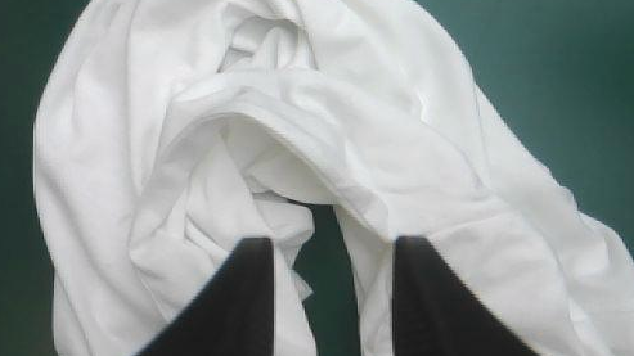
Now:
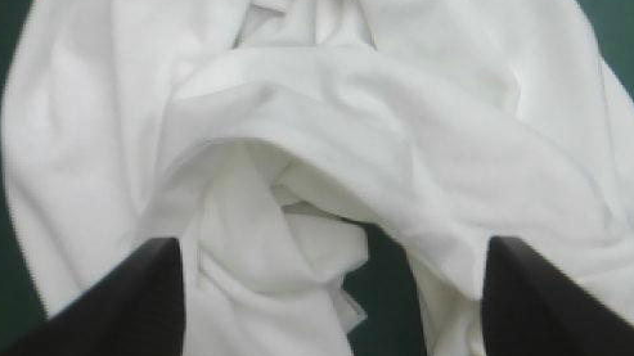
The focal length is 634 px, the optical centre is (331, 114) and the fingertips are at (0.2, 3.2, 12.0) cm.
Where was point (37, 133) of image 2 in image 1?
[63, 136]
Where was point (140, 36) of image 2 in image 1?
[148, 64]
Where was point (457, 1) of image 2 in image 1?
[376, 41]
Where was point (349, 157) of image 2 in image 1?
[300, 131]
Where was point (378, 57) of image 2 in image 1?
[322, 75]
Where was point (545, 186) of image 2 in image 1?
[435, 161]
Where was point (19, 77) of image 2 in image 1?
[51, 95]
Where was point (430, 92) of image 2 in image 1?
[357, 98]
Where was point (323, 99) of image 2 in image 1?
[282, 100]
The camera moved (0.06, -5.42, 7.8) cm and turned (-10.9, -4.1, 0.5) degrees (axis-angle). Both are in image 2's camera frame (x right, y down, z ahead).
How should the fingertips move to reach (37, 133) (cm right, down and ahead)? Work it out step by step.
Same point in image 1: (63, 136)
Lens distortion: small
Corrected for the turn = (63, 136) rotated by (10.9, 4.1, -0.5) degrees = (112, 18)
Disparity in y = 18 - 133 = -115 px
Pixels from centre = 18 - 114 = -96 px
Depth = (focal length · move down - pixels from centre · move ahead) / disparity = (634 · (-5.42) - (-96) · 7.8) / (-115) = (-3436.28 - (-748.8)) / (-115) = -2687.48 / (-115) = 23.4 cm
Right of the camera ≈ -10.7 cm
Down from the camera ≈ 0.7 cm
Offset = (right, down, depth) - fingertips = (-10.7, 0.7, 23.4) - (0.2, 3.2, 12.0) = (-10.9, -2.5, 11.4) cm
If I closed now, would that point be between the fingertips? no
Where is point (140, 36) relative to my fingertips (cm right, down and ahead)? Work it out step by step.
Same point in image 1: (148, 64)
Lens distortion: small
Corrected for the turn = (148, 64) rotated by (10.9, 4.1, -0.5) degrees = (190, -57)
Disparity in y = -57 - 36 = -93 px
Pixels from centre = -57 - 114 = -171 px
Depth = (focal length · move down - pixels from centre · move ahead) / disparity = (634 · (-5.42) - (-171) · 7.8) / (-93) = (-3436.28 - (-1333.8)) / (-93) = -2102.48 / (-93) = 22.6 cm
Right of the camera = (x - centre x) · depth / focal length = (140 - 331) · 22.6 / 634 = -6.8 cm
Down from the camera = (y - centre y) · depth / focal length = (36 - 114) · 22.6 / 634 = -2.8 cm
Offset = (right, down, depth) - fingertips = (-6.8, -2.8, 22.6) - (0.2, 3.2, 12.0) = (-7.0, -6.0, 10.6) cm
If I closed now, would that point be between the fingertips? no
